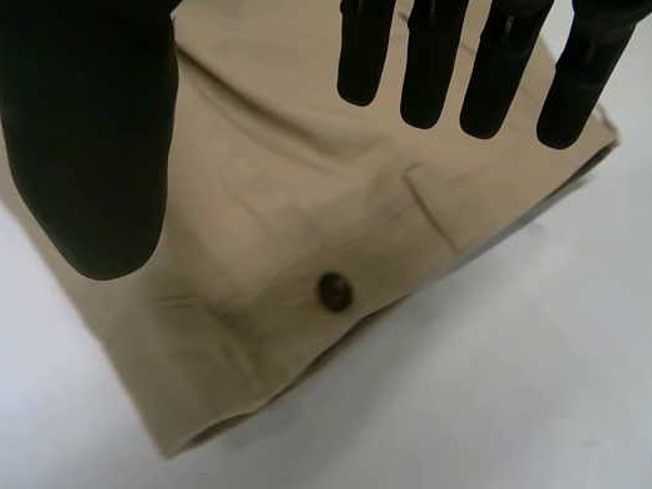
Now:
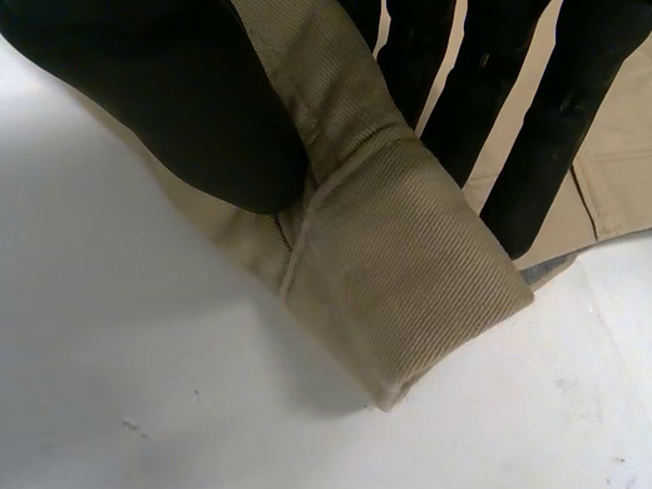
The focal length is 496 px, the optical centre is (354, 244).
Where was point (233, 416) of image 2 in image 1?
[263, 459]
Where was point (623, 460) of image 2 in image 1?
[596, 445]
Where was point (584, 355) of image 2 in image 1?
[543, 367]
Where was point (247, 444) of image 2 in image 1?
[275, 475]
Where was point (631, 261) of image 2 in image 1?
[580, 280]
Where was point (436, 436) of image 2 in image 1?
[416, 451]
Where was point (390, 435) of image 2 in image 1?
[378, 455]
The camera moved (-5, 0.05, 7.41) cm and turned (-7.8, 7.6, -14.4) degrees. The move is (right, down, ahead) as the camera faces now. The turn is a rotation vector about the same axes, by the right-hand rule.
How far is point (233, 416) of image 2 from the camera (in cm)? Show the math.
Match in image 1: (263, 459)
Lens distortion: small
Without the rotation = (263, 459) rotated by (7.8, -7.6, 14.4) degrees = (156, 353)
Parallax in x = 156 - 233 = -77 px
Pixels from centre = 156 - 354 = -198 px
Depth = (focal length * move right - pixels from centre * move ahead) / parallax = (496 * (-5) - (-198) * 7.41) / (-77) = (-2480 - (-1467.18)) / (-77) = -1012.82 / (-77) = 13.2 cm
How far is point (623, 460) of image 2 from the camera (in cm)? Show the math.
Match in image 1: (596, 445)
Lens distortion: small
Without the rotation = (596, 445) rotated by (7.8, -7.6, 14.4) degrees = (467, 404)
Parallax in x = 467 - 623 = -156 px
Pixels from centre = 467 - 354 = 113 px
Depth = (focal length * move right - pixels from centre * move ahead) / parallax = (496 * (-5) - 113 * 7.41) / (-156) = (-2480 - 837.33) / (-156) = -3317.33 / (-156) = 21.3 cm
